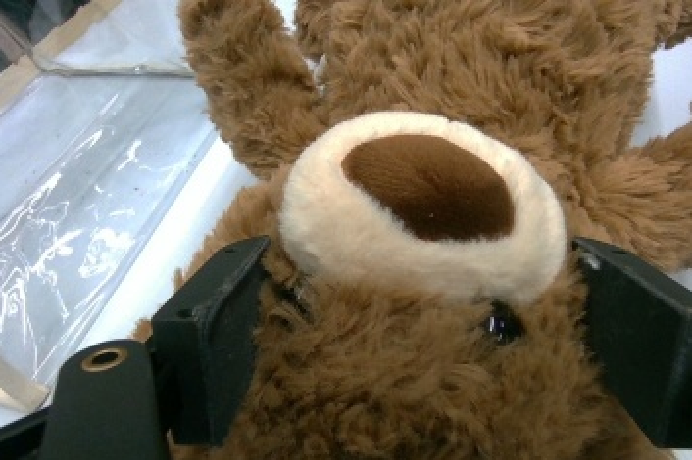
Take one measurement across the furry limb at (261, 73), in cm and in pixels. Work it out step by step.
True size ≈ 4.0 cm
Edge pixels: (208, 95), (301, 58)
Size in the image = √((301 - 208)² + (95 - 58)²) = 100 px
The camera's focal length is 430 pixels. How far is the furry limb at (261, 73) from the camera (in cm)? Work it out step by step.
Depth = focal length × true size / size in the image = 430 × 4.0 / 100 = 17.2 cm
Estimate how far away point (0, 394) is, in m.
0.189
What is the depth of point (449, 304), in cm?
8.6
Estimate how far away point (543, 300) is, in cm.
8.9
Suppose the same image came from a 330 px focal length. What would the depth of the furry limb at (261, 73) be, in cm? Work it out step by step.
Depth = focal length × true size / size in the image = 330 × 4.0 / 100 = 13.2 cm
